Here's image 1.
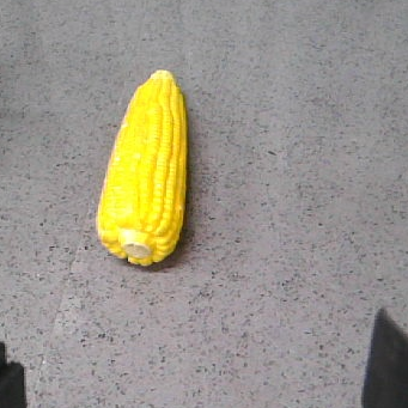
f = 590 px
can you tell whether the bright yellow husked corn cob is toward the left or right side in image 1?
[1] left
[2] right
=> 1
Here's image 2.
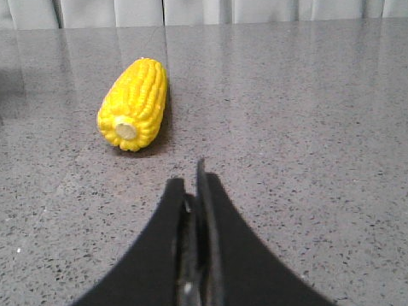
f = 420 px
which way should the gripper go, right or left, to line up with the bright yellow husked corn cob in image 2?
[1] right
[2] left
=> 2
